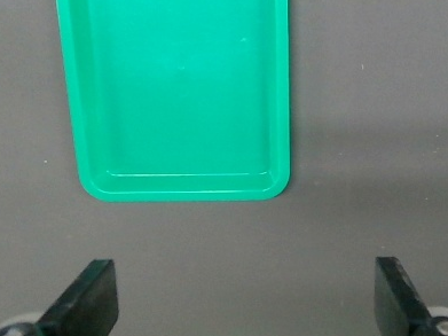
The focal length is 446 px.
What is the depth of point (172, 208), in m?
0.599
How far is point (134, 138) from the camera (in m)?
0.575
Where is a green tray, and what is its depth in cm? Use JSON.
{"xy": [170, 57], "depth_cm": 55.0}
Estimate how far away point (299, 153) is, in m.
0.578
